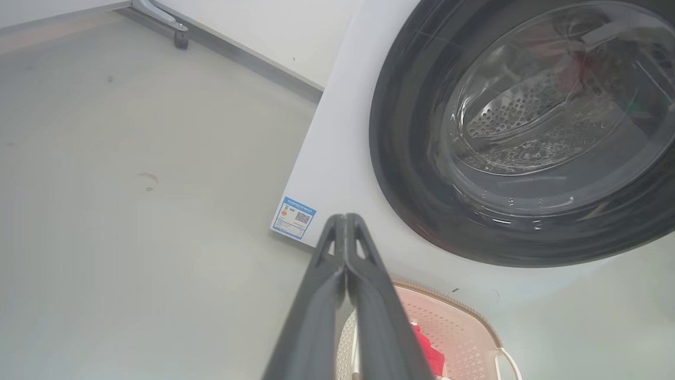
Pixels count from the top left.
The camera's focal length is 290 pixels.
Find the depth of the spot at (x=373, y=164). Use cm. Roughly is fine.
44 centimeters
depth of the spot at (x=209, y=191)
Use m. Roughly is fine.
0.68 meters
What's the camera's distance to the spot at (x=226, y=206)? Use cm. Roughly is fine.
67 centimeters
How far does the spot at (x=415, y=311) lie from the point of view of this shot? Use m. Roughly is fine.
0.56 meters
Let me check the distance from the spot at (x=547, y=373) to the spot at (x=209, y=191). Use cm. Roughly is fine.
97 centimeters
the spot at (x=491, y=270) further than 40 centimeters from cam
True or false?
True
